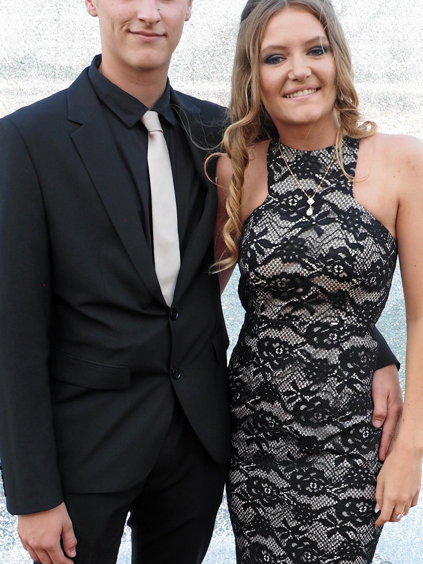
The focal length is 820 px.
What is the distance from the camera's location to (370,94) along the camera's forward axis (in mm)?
2802

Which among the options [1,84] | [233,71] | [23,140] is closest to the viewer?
[23,140]

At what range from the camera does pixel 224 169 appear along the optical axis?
1.83 meters

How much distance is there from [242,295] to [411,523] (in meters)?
1.64

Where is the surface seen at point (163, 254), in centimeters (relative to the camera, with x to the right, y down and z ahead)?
(-10, -5, 165)

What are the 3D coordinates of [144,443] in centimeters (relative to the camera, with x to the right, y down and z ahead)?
(-14, 33, 166)

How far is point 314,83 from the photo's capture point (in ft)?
5.69

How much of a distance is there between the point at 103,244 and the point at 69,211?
0.29 ft

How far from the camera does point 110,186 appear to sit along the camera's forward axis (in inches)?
63.2

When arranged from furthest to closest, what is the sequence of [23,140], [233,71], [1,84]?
[1,84] > [233,71] > [23,140]

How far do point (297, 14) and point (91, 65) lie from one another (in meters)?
0.44

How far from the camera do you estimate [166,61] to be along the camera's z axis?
169 cm

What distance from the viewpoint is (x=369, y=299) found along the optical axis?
67.7 inches

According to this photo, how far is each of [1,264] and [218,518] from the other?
1800 mm

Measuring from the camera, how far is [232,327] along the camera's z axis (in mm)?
2936

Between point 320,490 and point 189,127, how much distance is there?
2.70 feet

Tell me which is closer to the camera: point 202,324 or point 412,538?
point 202,324

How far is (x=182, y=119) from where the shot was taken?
70.1 inches

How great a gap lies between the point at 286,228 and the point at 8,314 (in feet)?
1.93

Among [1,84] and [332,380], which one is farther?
[1,84]

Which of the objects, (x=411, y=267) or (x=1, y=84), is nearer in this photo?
(x=411, y=267)

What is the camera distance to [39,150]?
1576 mm

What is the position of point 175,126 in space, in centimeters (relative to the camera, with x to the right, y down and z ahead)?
(-7, -32, 175)
